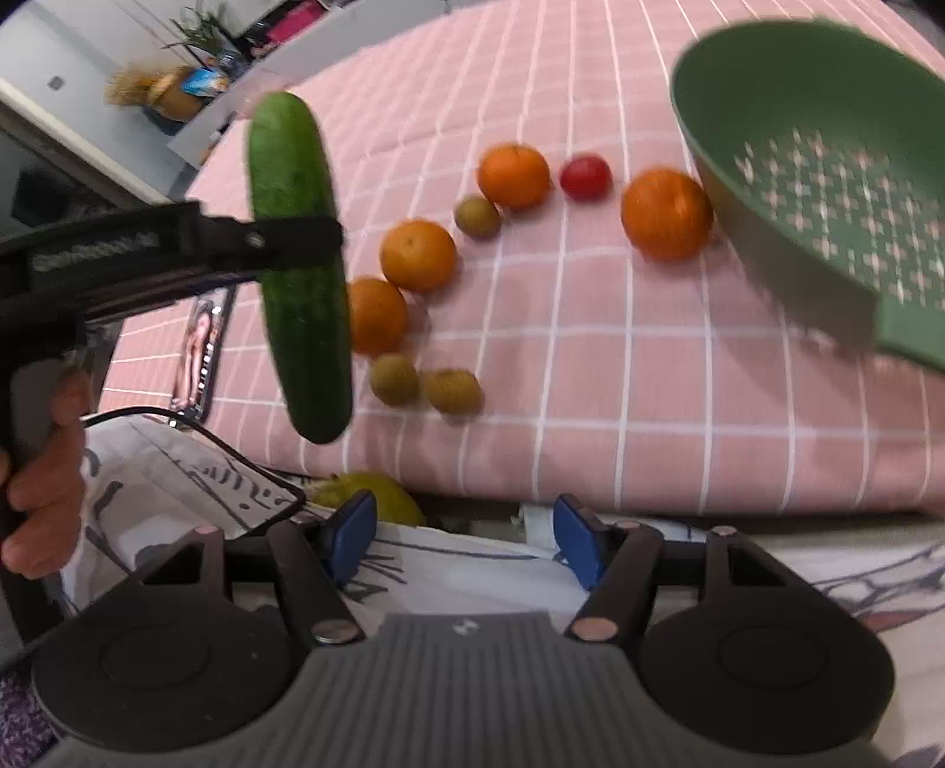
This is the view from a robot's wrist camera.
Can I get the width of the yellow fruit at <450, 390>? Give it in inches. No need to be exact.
I'd estimate 1in.
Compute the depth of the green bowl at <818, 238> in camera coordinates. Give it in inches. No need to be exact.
Somewhere near 6in.
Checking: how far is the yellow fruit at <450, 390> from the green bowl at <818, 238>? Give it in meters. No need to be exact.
0.21m or so.
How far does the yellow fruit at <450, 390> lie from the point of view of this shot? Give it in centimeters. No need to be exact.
About 21cm.
